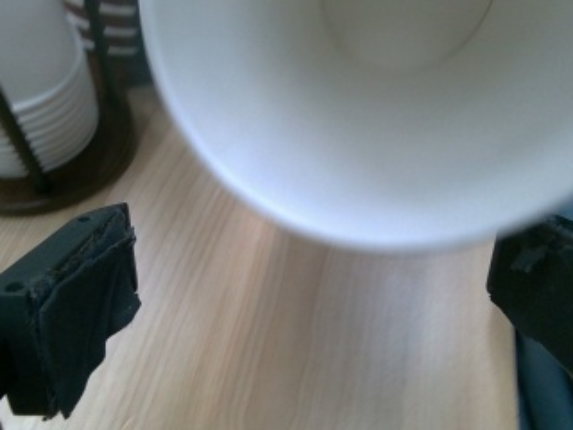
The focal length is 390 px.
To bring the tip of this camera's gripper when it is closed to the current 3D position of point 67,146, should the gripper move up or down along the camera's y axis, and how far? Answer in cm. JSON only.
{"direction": "up", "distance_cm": 4.1}

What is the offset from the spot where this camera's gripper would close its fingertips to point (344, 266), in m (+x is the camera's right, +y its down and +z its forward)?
(0.027, 0.021, 0.104)

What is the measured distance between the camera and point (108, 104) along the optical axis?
0.215m

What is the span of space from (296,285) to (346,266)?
32 mm

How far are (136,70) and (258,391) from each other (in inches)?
7.73

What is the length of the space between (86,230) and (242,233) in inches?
5.28

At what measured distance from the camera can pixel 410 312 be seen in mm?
215

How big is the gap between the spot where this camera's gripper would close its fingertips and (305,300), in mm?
97

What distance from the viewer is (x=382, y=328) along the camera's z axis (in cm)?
20.7

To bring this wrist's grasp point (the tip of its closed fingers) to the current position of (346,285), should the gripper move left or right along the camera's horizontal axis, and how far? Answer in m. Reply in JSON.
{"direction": "right", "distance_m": 0.027}

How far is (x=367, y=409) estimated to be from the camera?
0.186 m

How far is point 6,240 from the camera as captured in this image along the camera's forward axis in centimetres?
18.0

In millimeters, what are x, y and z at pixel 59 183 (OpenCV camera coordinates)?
(-112, -16, 188)

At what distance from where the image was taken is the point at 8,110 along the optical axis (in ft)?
0.443

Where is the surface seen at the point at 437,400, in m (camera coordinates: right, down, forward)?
(0.076, 0.093, 0.196)

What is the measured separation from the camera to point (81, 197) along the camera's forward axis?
0.642 feet

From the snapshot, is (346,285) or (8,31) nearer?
(8,31)

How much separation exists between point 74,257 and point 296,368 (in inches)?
5.47

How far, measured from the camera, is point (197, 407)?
0.168 metres

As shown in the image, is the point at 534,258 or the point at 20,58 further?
the point at 20,58

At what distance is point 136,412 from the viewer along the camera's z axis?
161 mm

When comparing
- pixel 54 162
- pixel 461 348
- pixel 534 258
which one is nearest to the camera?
pixel 534 258

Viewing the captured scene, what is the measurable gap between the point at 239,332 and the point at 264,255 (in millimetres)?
43

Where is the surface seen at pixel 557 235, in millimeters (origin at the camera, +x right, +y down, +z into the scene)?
(45, 3, 66)

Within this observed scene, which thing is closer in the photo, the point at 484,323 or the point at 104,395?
the point at 104,395

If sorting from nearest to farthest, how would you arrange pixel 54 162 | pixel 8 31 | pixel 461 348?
pixel 8 31, pixel 54 162, pixel 461 348

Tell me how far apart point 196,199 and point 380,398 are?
13.9cm
